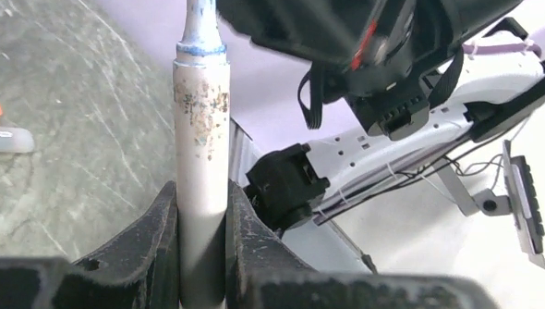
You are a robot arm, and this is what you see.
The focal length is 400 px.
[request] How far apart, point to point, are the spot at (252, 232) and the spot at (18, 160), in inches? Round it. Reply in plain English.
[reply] The spot at (252, 232) and the spot at (18, 160) are 12 inches apart.
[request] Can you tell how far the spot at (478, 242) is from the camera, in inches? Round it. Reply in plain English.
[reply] The spot at (478, 242) lies at roughly 49 inches from the camera.
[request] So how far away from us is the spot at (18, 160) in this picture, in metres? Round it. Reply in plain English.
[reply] The z-distance from the camera to the spot at (18, 160) is 0.32 metres.
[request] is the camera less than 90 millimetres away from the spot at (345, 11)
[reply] No
